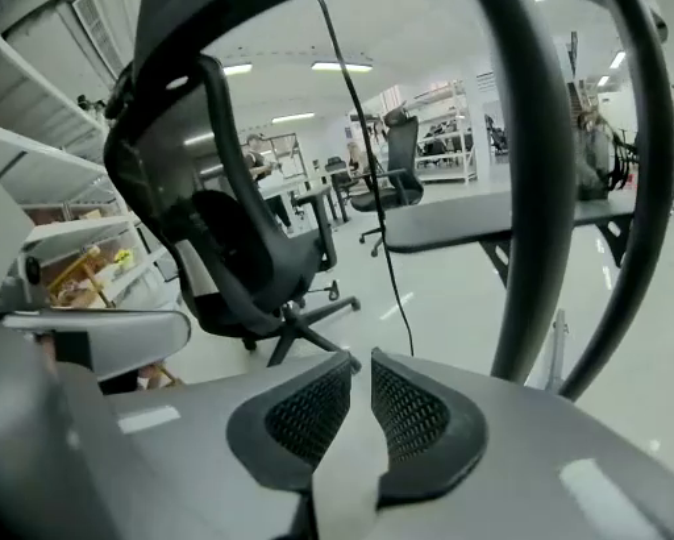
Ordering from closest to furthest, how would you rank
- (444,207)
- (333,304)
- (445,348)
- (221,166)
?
(444,207) < (221,166) < (445,348) < (333,304)

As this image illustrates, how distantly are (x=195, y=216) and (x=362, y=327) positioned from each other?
809 mm

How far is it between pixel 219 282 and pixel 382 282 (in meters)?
0.95

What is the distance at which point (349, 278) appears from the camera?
1.39 metres

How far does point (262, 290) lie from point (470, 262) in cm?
118.8

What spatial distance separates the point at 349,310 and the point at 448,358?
57.1 centimetres

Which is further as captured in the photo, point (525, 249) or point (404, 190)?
point (404, 190)

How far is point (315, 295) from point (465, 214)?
46.71 inches

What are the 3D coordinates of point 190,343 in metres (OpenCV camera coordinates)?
(-1.058, 0.535, 1.261)

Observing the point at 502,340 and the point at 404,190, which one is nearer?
the point at 502,340

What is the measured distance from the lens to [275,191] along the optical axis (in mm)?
1181

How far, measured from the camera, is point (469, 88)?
2.20 meters

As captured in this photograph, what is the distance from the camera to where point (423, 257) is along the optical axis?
4.358 feet

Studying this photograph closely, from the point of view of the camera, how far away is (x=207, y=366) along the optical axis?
1.02 m

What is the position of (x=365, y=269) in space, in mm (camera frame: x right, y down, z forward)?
(205, -3, 1436)

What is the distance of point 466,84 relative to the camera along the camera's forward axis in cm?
217.3

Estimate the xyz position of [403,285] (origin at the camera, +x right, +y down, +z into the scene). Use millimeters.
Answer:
(392, 94, 1137)

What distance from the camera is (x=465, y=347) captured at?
662mm

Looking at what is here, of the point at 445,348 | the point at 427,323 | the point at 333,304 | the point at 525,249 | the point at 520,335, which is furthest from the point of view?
the point at 333,304

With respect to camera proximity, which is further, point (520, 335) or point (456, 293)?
point (456, 293)

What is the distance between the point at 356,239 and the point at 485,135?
129.14 inches

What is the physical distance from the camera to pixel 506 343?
0.17 meters

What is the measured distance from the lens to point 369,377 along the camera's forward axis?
2.327 ft
